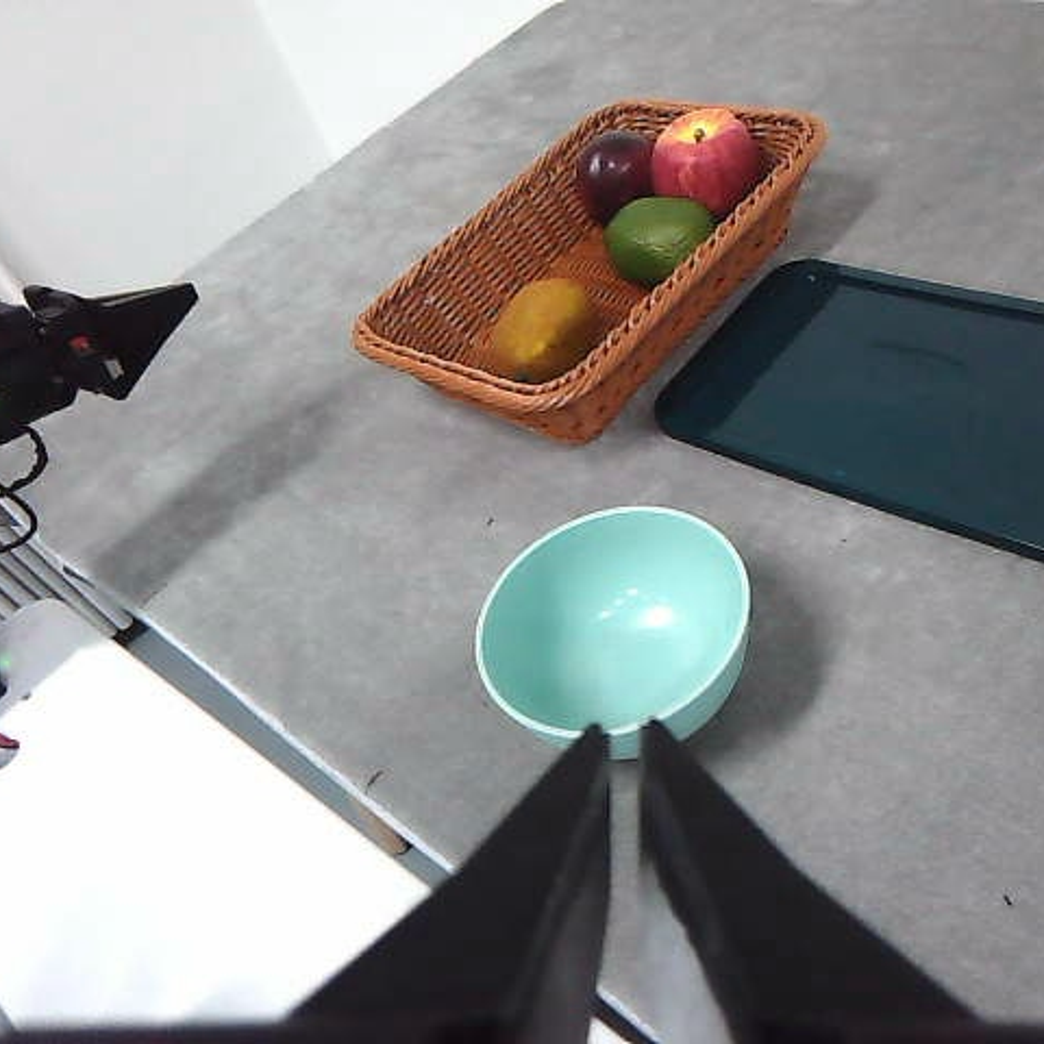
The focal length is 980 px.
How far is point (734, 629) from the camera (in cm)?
41.2
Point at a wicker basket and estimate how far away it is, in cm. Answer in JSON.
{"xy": [425, 327], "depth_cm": 64.3}
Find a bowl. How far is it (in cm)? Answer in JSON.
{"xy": [614, 620], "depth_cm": 46.2}
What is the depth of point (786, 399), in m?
0.549
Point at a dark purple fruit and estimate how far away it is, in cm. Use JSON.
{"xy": [610, 175], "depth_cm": 65.5}
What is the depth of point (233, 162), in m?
1.551
